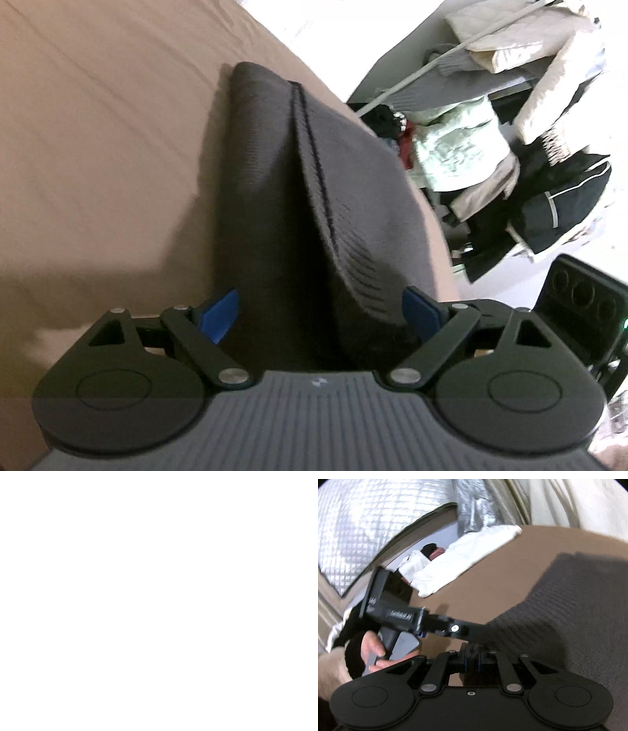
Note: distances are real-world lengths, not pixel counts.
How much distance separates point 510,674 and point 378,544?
1137 mm

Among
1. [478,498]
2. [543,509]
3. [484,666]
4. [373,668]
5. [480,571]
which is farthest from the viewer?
[478,498]

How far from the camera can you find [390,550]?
96.4cm

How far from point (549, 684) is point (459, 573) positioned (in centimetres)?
49.4

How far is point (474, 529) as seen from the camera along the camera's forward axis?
106.8 centimetres

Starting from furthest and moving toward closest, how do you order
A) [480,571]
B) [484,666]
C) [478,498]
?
[478,498] > [480,571] > [484,666]

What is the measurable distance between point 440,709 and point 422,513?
1157 millimetres

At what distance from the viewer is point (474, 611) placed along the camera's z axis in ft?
1.067

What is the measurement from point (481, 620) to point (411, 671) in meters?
0.231

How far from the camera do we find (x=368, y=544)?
0.757m

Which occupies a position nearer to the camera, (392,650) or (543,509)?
(392,650)

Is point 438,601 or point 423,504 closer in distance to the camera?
point 438,601

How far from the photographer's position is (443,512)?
0.991 meters

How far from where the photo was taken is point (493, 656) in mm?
94

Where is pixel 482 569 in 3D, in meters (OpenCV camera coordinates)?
(0.038, -0.143, 0.450)

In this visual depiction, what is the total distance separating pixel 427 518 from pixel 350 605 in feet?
3.115

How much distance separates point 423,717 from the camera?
4.0 cm

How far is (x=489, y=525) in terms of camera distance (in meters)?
1.080

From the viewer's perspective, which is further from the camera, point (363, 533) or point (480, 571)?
point (363, 533)

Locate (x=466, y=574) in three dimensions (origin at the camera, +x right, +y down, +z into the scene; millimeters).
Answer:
(-15, -133, 481)

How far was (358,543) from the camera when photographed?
713mm

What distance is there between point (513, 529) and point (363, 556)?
1013 mm

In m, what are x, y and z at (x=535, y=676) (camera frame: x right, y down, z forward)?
(0.034, 0.033, 0.065)
